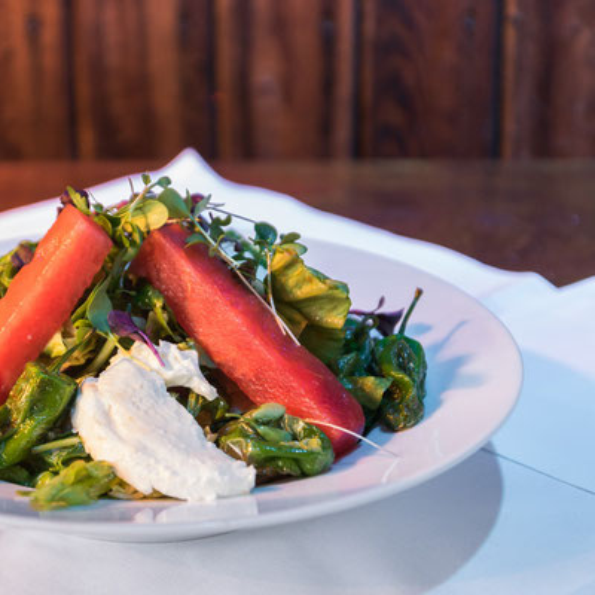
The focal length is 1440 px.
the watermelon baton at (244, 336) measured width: 2.6 cm
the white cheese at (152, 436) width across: 4.3 cm
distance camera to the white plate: 46.7 cm
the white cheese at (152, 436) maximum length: 6.4 cm
